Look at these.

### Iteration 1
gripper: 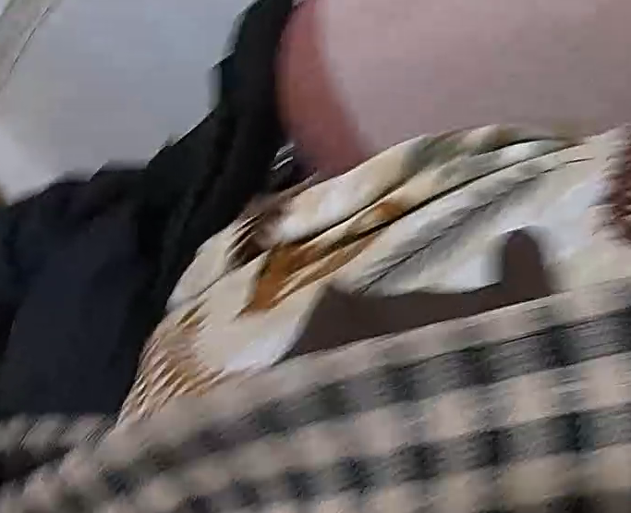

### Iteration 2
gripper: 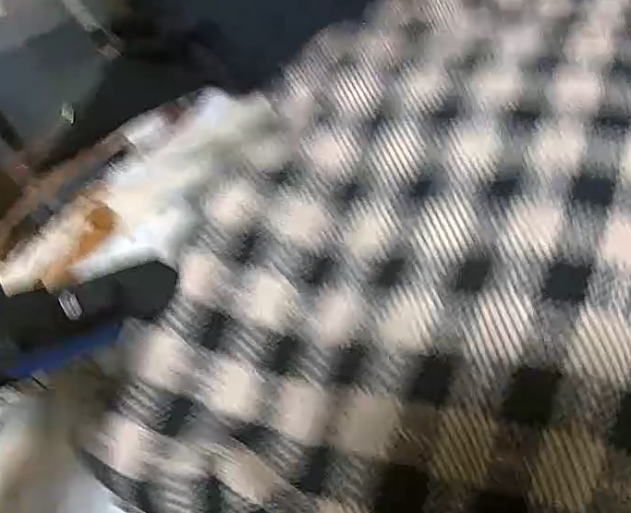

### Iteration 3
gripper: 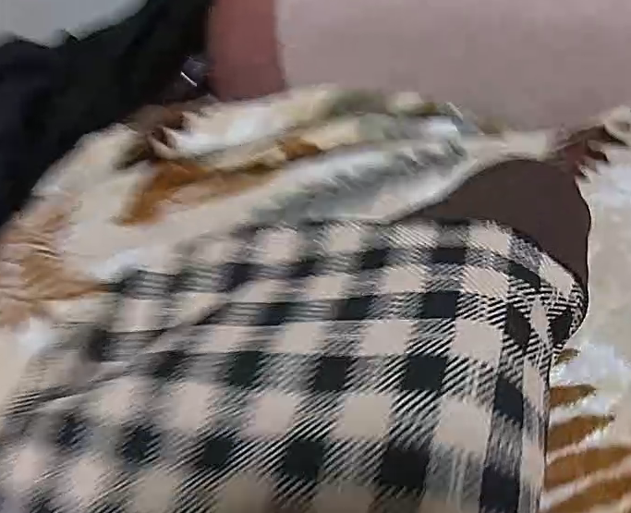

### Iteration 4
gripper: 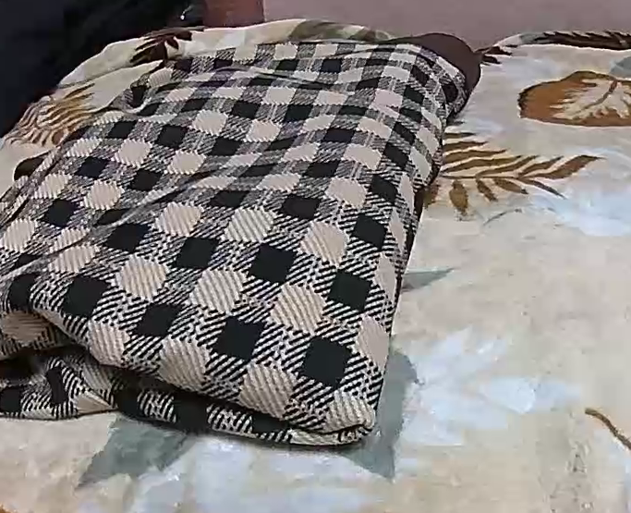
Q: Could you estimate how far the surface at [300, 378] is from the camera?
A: Maybe 15.4 cm.
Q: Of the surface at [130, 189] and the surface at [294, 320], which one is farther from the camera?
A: Looks like the surface at [130, 189].
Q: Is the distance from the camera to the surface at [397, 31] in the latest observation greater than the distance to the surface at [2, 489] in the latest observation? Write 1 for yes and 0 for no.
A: 1
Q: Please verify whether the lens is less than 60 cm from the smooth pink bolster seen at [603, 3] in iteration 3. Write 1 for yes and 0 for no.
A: 1
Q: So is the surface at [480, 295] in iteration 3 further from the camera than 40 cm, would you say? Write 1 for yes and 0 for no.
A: 0
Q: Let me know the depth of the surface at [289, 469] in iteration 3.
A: Maybe 13.7 cm.
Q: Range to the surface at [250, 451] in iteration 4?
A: The surface at [250, 451] in iteration 4 sits about 16.9 cm away.
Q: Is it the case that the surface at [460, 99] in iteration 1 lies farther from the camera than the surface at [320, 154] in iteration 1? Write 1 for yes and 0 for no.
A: 0
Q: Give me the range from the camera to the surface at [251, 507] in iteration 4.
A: It's 15.2 cm away.
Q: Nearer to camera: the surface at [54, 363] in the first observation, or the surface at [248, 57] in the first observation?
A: Closer: the surface at [54, 363] in the first observation
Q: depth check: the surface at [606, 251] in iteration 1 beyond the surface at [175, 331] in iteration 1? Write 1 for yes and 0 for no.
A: 0
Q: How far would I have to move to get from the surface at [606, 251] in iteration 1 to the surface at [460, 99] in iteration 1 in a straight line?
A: About 22.2 cm, straight-line.
